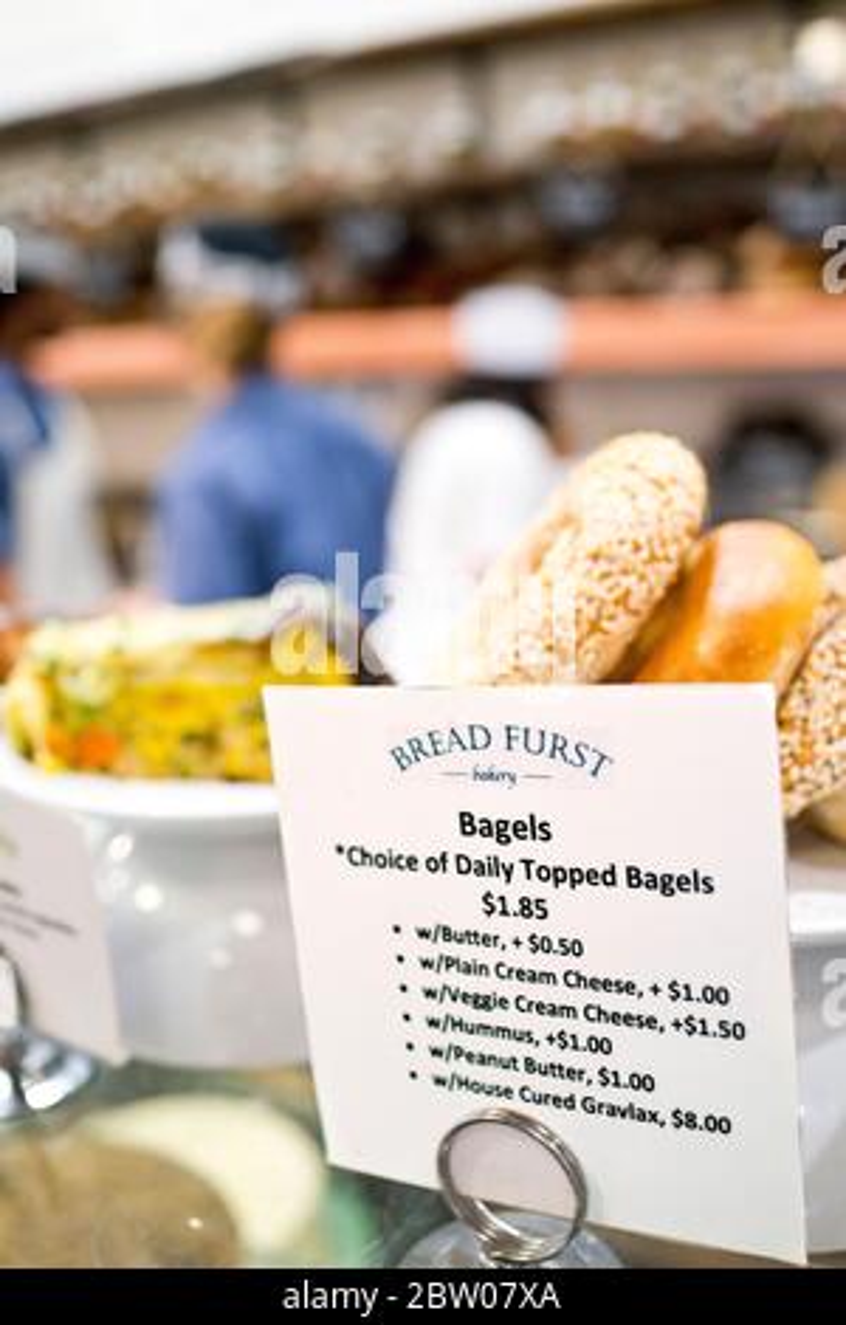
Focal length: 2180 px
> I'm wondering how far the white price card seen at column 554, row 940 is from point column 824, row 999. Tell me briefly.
About 7.9 centimetres apart.
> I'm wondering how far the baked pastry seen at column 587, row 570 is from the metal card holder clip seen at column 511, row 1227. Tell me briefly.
About 18.2 centimetres apart.
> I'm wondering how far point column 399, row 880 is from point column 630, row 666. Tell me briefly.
About 10.0 centimetres apart.
